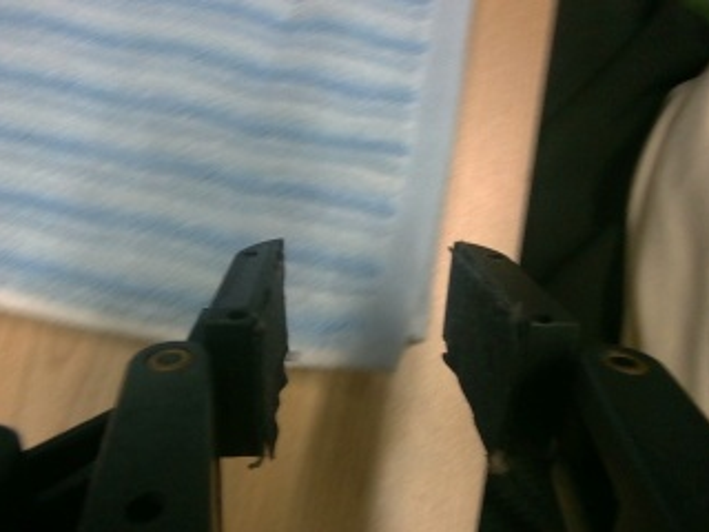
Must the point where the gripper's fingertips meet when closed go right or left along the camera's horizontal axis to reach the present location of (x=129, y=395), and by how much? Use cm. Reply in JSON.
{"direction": "left", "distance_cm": 3.2}

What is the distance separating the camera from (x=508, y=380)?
0.077m

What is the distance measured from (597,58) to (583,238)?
78 mm

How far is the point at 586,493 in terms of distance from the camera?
2.73 inches

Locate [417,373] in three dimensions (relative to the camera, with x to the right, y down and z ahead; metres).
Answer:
(0.019, 0.033, 0.147)

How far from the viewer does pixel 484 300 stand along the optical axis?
0.285 ft

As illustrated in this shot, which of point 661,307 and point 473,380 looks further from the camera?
point 661,307

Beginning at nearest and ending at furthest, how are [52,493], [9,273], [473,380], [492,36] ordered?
1. [52,493]
2. [473,380]
3. [9,273]
4. [492,36]

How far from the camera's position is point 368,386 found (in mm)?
146

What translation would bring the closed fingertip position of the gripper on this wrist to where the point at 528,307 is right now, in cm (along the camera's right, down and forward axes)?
(2.5, -0.1, -3.5)

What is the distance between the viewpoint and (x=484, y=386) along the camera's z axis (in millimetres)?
86

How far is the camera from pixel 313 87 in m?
0.160

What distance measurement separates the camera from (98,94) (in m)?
0.152

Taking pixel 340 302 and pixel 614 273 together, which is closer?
pixel 340 302

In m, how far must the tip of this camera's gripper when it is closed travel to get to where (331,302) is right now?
0.036

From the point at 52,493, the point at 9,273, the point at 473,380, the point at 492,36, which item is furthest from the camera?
the point at 492,36

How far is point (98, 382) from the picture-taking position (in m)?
0.138

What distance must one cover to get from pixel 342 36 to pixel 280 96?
31 millimetres

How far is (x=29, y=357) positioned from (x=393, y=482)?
0.115 m

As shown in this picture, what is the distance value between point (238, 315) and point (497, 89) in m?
0.131

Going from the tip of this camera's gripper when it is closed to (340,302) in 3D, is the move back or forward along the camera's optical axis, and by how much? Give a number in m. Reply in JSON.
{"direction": "forward", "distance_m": 0.035}

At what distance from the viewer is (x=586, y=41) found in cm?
20.4

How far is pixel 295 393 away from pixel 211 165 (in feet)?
0.251

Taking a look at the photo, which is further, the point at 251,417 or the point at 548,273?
the point at 548,273

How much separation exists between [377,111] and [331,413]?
98 millimetres

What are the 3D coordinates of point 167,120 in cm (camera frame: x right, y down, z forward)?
(-6.1, -4.7, 15.3)

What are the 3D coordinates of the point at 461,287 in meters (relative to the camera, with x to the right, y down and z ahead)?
(0.021, 0.004, 0.097)
